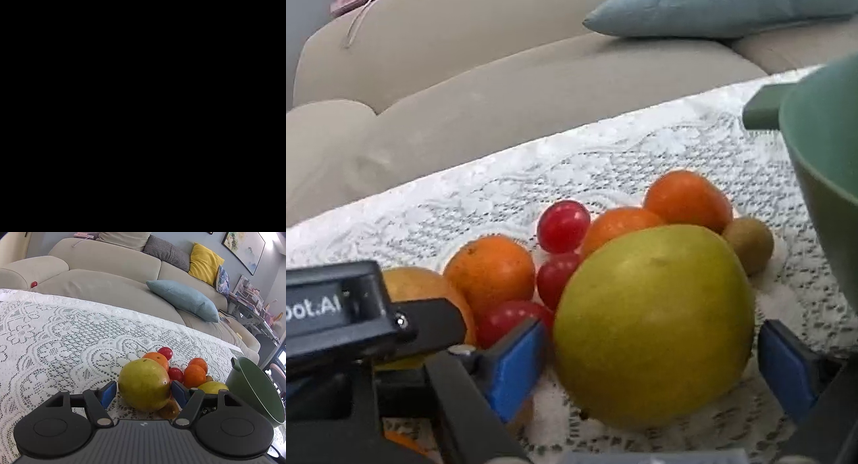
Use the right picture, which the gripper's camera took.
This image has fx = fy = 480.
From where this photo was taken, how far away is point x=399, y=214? 17.0 in
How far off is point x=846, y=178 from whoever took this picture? 7.2 in
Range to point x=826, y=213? 4.5 in
